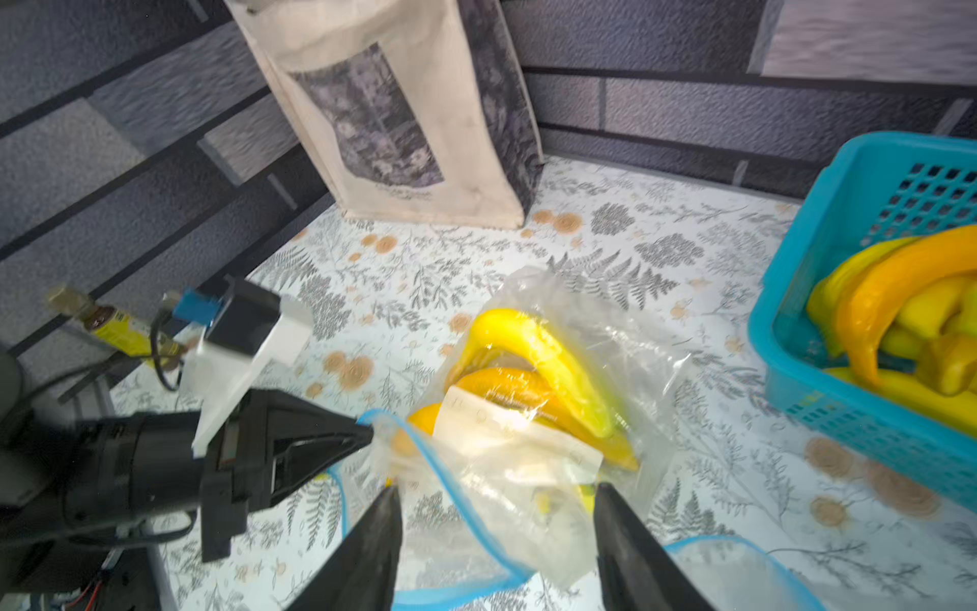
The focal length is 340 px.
1. Looking at the image, does the bag seen at (395,79) sit to the right of the end effector?
No
2. In 3D, how far are the fingertips from the banana seen at (504,329), in centimetres?
The gap is 20.9 centimeters.
3. find the forward offset of the bag seen at (395,79) from the fingertips along the gripper's pointing direction
In centimetres, please.
Roughly 37.4 centimeters ahead of the tips.
